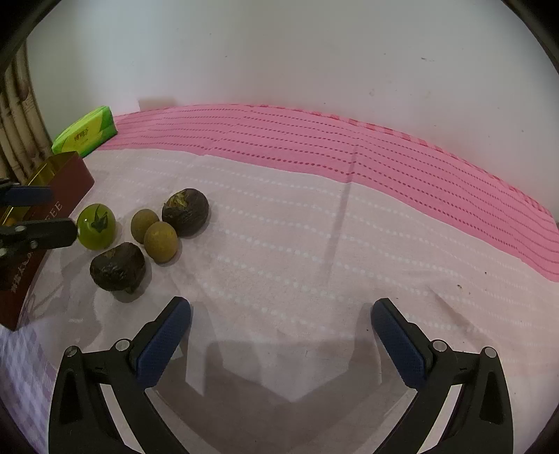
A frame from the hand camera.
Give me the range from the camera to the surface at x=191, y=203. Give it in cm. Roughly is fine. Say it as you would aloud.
fourteen centimetres
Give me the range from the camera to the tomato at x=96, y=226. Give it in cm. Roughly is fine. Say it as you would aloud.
twelve centimetres
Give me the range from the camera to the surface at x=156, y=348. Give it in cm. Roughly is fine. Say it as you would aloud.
seven centimetres
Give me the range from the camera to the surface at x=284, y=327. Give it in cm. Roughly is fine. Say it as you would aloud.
eleven centimetres
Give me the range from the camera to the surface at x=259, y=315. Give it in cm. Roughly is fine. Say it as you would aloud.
eleven centimetres
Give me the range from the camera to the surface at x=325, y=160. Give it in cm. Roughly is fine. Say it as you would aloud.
nineteen centimetres
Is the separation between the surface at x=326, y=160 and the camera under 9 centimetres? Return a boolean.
false
